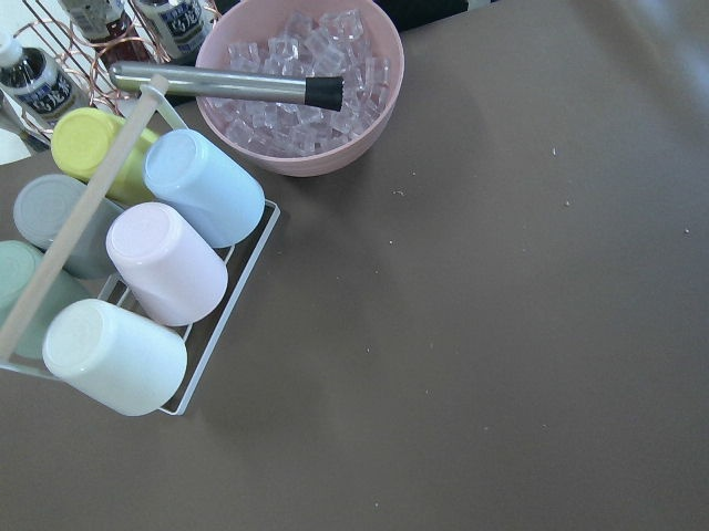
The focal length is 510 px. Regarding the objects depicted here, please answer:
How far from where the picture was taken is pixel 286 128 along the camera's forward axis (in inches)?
20.54

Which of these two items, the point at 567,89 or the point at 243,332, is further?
the point at 567,89

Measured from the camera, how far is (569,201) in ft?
1.721

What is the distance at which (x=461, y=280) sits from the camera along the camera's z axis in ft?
1.671

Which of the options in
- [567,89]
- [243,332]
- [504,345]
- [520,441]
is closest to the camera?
[520,441]

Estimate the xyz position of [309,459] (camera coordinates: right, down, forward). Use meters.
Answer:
(-0.041, 0.175, 0.467)

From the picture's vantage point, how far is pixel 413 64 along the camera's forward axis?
604 millimetres

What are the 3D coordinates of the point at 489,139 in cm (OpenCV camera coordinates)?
(14.6, -13.9, 55.9)

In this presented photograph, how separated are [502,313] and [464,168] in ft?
0.534

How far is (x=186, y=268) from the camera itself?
1.176 feet

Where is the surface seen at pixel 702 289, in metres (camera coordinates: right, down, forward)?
(0.327, 0.020, 0.482)

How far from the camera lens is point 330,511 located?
45.0 cm

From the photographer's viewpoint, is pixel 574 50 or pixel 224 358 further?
pixel 574 50

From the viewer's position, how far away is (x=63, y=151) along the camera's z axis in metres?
0.381

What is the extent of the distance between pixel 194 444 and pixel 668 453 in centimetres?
42.2

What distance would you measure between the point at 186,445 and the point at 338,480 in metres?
0.147

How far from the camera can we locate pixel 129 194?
0.398 meters

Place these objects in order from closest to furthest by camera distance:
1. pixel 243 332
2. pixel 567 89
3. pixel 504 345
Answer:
pixel 504 345
pixel 243 332
pixel 567 89

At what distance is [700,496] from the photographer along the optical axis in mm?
425

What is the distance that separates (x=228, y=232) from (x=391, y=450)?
24.0 centimetres

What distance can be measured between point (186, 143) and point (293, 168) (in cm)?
13.7

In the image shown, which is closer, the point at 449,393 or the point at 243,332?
the point at 449,393

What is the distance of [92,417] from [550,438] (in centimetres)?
43.1
